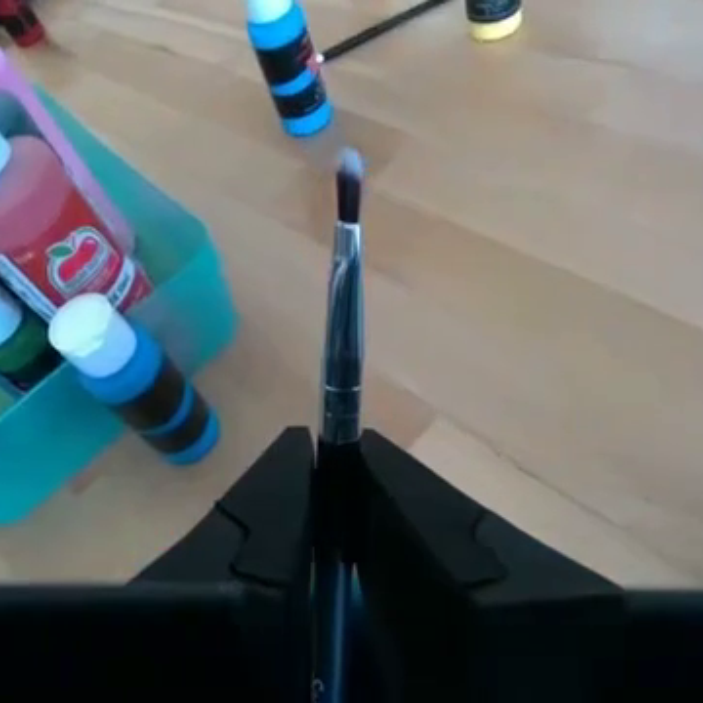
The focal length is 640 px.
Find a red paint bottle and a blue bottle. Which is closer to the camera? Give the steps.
Red paint bottle: at (16, 211), depth ≈ 23.7 cm
Blue bottle: at (286, 51), depth ≈ 36.5 cm
Compare the depths: 23.7 < 36.5
Answer: red paint bottle
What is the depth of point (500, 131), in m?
0.36
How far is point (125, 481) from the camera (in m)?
0.31
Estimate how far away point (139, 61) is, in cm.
53.7
